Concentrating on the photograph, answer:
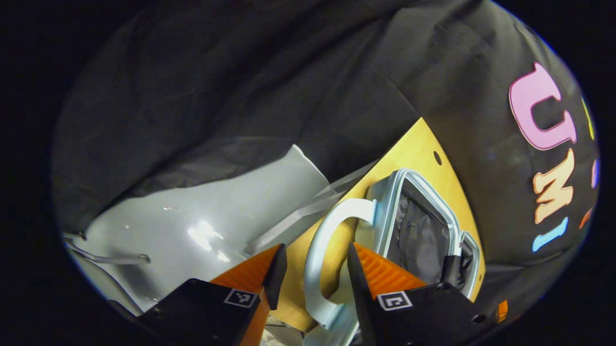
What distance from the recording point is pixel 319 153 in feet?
3.308

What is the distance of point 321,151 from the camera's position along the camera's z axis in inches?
38.86

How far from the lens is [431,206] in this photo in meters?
0.237

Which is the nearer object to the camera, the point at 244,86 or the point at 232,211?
the point at 244,86

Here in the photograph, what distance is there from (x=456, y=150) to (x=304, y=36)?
26.38 inches

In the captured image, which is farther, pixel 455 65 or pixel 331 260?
pixel 455 65

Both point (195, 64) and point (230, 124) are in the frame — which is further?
point (230, 124)

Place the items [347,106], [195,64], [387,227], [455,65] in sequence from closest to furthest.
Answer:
[387,227], [195,64], [455,65], [347,106]

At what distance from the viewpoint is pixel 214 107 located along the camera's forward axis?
1.455 ft

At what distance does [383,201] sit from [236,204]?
83.0 cm

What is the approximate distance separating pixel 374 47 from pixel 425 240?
2.203 feet

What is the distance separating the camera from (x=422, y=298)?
5.2 centimetres

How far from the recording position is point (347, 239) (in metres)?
0.187

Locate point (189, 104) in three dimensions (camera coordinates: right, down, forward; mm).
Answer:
(-298, -190, 361)

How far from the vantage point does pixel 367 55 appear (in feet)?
1.677

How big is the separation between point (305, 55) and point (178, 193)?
846mm

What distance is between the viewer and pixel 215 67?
0.300 m

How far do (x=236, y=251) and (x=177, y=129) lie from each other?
0.672 metres

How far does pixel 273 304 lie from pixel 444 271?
0.957ft

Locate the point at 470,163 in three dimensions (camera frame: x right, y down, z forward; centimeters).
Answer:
(61.1, -4.4, 50.1)

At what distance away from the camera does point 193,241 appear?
0.695 meters

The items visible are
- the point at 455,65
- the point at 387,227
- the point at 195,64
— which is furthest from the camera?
the point at 455,65

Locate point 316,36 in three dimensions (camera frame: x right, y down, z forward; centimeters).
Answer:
(1.4, -40.5, 35.8)
